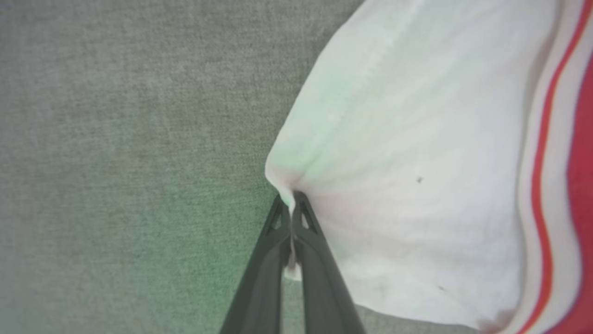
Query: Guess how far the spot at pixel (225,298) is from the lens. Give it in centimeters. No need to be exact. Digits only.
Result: 10
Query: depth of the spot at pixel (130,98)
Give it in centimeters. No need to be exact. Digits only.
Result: 8
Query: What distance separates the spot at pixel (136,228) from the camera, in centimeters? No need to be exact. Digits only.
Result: 9
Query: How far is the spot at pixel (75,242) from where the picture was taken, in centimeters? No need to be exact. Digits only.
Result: 10
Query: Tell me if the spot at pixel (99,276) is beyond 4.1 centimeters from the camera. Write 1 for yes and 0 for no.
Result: 1
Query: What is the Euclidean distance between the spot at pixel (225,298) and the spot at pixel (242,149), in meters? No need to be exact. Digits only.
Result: 0.07
